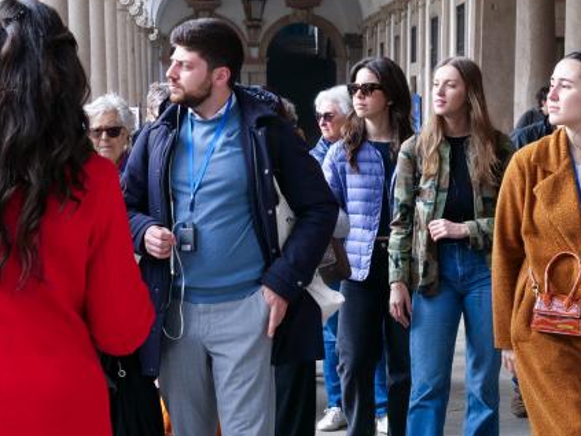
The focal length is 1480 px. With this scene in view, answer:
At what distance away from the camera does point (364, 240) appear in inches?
230

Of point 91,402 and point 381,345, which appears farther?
point 381,345

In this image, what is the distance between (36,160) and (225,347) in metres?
1.65

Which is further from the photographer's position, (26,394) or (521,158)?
(521,158)

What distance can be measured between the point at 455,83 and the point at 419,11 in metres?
25.0

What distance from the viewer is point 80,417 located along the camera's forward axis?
2740mm

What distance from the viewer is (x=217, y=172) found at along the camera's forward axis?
13.8 ft

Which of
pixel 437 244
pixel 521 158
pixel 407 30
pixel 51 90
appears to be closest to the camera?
pixel 51 90

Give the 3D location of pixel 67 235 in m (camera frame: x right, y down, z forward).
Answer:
(-0.41, 0.03, 2.72)

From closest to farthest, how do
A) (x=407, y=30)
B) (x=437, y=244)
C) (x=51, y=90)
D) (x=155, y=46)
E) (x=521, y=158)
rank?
(x=51, y=90), (x=521, y=158), (x=437, y=244), (x=407, y=30), (x=155, y=46)

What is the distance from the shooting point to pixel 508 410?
7432 mm

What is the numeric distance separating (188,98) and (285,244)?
0.50 metres

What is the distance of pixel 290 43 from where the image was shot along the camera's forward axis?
4787 cm

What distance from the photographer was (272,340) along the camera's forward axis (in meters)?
4.29

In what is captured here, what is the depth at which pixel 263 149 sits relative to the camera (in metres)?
4.18

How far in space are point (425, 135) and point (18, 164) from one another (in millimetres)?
2965

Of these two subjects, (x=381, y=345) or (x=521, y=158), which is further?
(x=381, y=345)

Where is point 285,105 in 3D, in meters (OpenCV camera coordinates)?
(-0.02, -0.43, 5.60)

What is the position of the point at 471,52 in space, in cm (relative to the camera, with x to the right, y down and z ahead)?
(270, -246, 2214)

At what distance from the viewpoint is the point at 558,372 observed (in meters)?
4.11

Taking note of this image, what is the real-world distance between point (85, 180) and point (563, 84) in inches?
75.3

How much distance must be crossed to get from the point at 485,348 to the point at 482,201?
0.53 m

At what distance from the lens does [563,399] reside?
4099 mm
